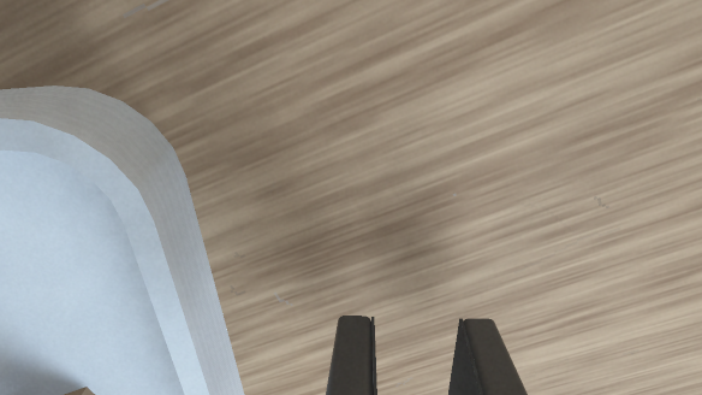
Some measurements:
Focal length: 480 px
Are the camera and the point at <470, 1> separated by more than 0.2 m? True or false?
False

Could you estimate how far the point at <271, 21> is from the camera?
0.087 m

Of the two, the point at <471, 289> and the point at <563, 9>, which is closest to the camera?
The point at <563, 9>

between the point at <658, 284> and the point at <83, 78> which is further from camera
The point at <658, 284>

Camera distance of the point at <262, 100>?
0.094 m

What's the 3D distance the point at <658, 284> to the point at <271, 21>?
0.107 m

